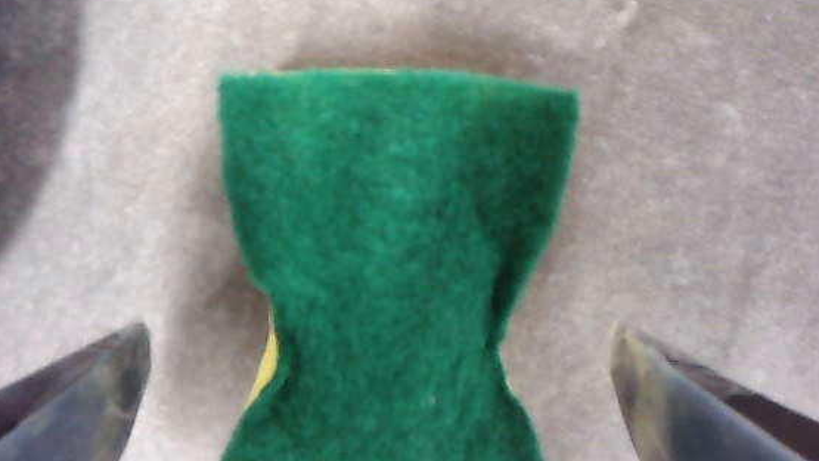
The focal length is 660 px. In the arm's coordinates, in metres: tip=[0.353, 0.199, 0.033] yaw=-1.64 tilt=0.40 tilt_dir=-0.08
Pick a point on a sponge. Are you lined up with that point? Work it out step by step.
Sponge: at (393, 305)
Going straight down, the gripper lands at: (382, 341)
Offset right in the image ≈ 0.002 m
Offset up in the image ≈ 0.008 m
Image right, in the arm's axes = (cos(yaw), sin(yaw)) = (cos(-1.64), sin(-1.64)) = (-0.069, -0.998)
Image up, in the arm's axes = (-sin(yaw), cos(yaw)) = (0.998, -0.069)
Move = offset right × image right + offset up × image up = 0.002 × (-0.069, -0.998) + 0.008 × (0.998, -0.069) = (0.008, -0.003) m
New position = tip + move = (0.353, 0.199) + (0.008, -0.003) = (0.361, 0.196) m
Distance to move = √(0.008² + (-0.003)²) = 0.009 m
Lined up (within 0.02 m)? 0.009 < 0.02, so yes
